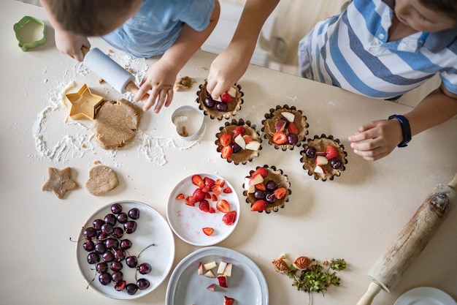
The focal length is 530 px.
* **the gold star cookie cutter near (83, 103) distance to camera (millimeters):** 1143
* **line length the tart with apple pieces near (323, 157) to the white plate near (139, 241) (millimeters):** 425
* **the gold star cookie cutter near (83, 103) / the spot at pixel (196, 214) distance (millimeters):** 341
* **line length the spot at pixel (290, 169) to the tart with strawberry near (220, 102) (millimeters):** 207
* **depth reading for the tart with strawberry near (220, 102) (millimeters):** 1136
* **depth of the white plate with strawberries near (203, 209) (millimeters):** 1117
* **depth of the tart with apple pieces near (323, 157) (millimeters):** 1117
* **the spot at pixel (4, 189) depth value (millimeters):** 1124
